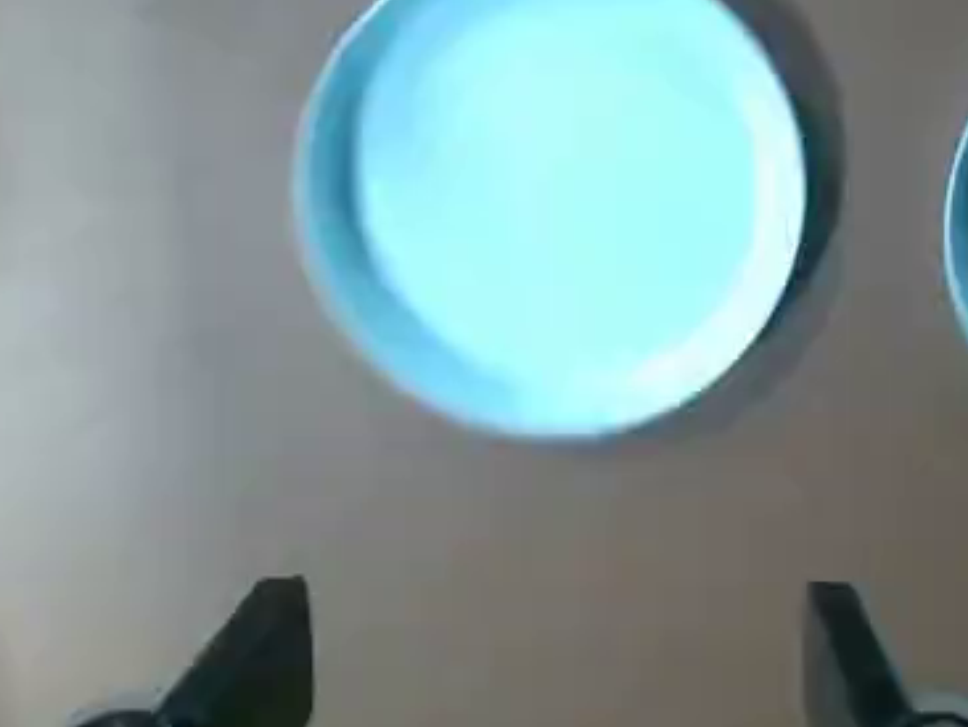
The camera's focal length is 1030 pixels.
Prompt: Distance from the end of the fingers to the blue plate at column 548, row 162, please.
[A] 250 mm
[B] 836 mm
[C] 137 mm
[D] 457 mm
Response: [A]

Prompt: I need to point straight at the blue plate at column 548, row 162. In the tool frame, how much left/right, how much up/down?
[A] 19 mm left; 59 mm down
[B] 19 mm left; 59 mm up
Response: [B]

